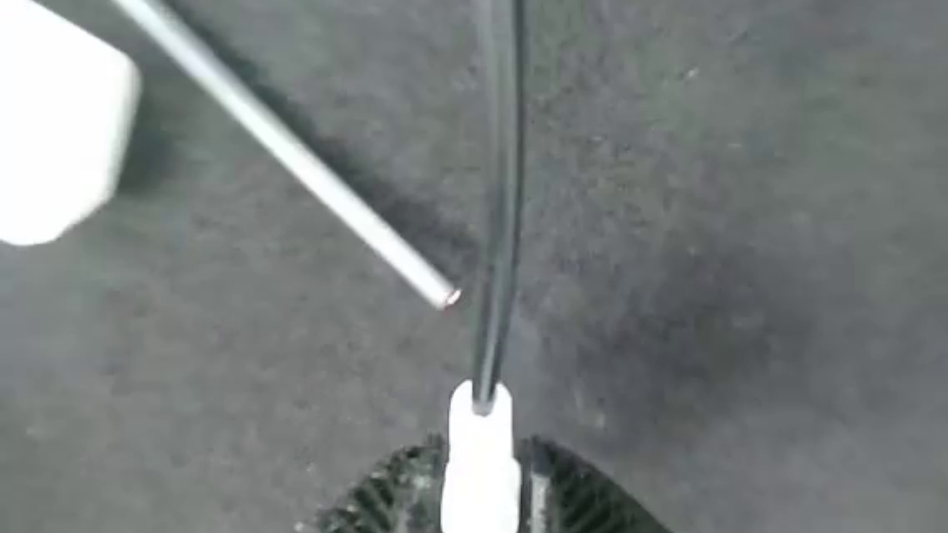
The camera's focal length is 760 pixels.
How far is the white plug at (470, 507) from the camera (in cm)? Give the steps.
True size ≈ 1.3 cm
Edges: (440, 504), (520, 512)
Apparent size = √((520 − 440)² + (512 − 504)²) = 80 px
Depth = focal length × true size ÷ apparent size = 760 × 1.3 ÷ 80 = 12.3 cm
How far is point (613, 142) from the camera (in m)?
0.120
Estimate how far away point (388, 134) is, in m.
0.123
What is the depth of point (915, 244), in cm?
12.5
